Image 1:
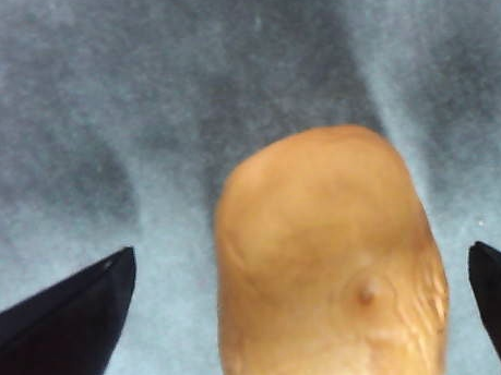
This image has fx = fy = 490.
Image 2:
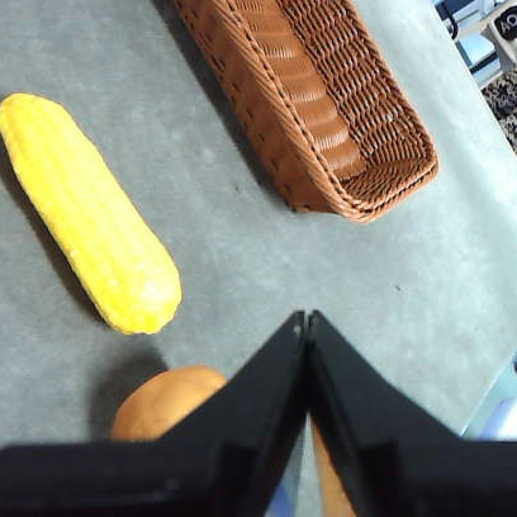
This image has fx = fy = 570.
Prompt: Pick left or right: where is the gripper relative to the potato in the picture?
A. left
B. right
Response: B.

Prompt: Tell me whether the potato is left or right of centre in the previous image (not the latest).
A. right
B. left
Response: A.

